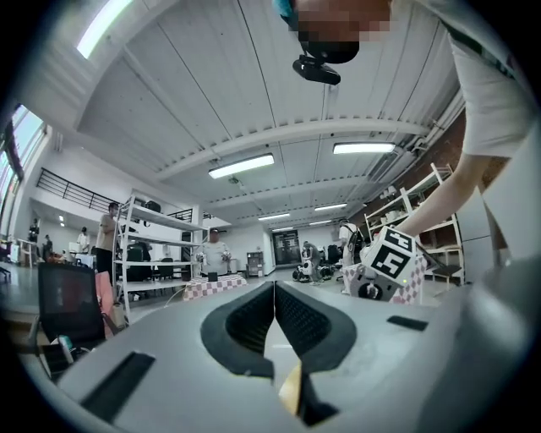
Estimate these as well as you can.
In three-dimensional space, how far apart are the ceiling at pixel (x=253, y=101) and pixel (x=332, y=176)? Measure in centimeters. around 272 cm
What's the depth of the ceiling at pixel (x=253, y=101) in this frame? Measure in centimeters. around 129 cm
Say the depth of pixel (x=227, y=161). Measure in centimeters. around 237 cm
